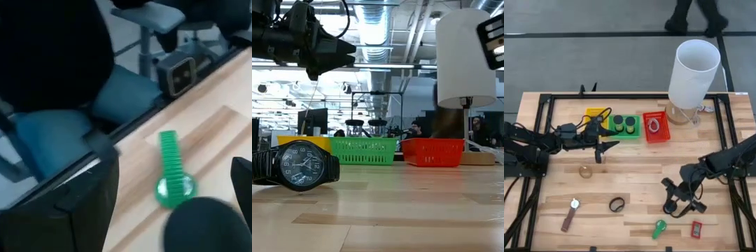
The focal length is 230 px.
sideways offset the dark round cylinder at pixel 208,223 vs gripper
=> Estimate: 1.7 cm to the right.
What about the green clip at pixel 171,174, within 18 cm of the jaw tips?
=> Yes
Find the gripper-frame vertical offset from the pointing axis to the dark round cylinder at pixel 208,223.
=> About 3.0 cm down.
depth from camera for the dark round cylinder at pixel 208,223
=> Roughly 11.4 cm.
